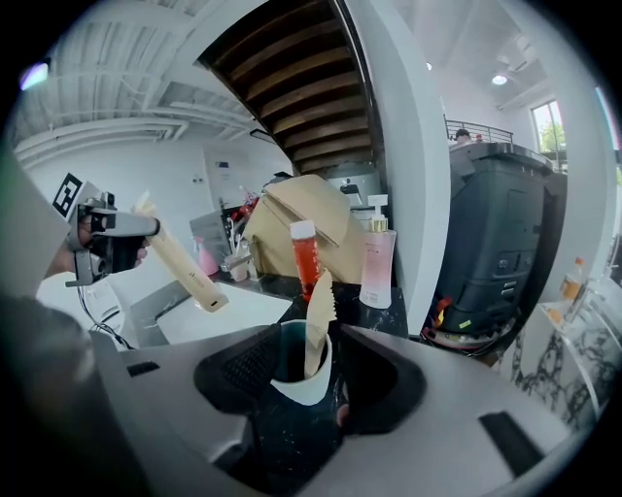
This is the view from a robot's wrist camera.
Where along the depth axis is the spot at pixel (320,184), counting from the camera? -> Approx. 65.4cm
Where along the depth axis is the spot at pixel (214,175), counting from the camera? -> Approx. 216.2cm
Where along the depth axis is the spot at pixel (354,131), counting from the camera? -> Approx. 149.7cm
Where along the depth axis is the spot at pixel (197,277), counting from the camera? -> Approx. 18.7cm
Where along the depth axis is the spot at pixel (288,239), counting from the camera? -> Approx. 44.9cm
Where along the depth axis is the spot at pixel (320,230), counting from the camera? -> Approx. 38.7cm
